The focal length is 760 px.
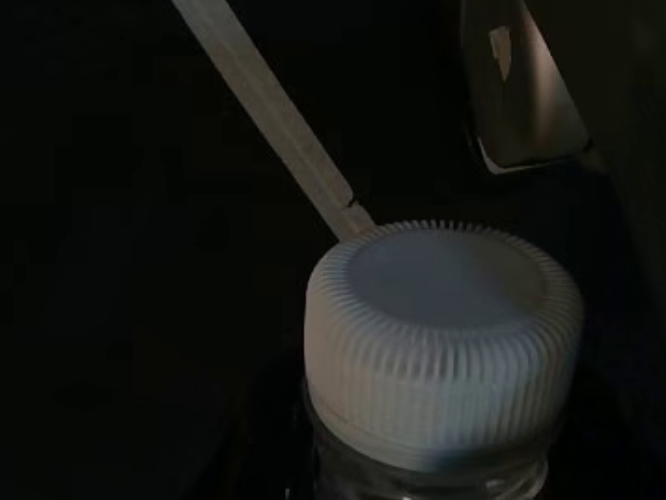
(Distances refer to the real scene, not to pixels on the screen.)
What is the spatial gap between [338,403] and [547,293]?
0.076ft

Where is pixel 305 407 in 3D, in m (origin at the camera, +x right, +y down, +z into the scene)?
(-0.003, 0.016, 0.078)

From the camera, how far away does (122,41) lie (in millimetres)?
412

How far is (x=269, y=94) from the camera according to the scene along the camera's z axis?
41.7cm

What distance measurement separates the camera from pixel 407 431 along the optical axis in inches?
2.70

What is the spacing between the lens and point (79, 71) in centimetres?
41.1

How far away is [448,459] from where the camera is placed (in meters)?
0.069

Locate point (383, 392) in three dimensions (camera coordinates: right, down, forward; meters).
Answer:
(0.005, 0.013, 0.069)

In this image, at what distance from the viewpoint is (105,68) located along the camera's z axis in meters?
0.410

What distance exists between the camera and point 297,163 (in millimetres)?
417

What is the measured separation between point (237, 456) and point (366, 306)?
19 mm

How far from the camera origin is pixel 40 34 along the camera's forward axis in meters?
0.415

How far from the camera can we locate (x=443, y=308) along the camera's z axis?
71 mm

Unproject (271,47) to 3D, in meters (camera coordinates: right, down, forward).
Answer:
(-0.032, -0.108, 0.416)

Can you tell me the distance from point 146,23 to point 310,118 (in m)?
0.098

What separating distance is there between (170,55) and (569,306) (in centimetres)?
37.2
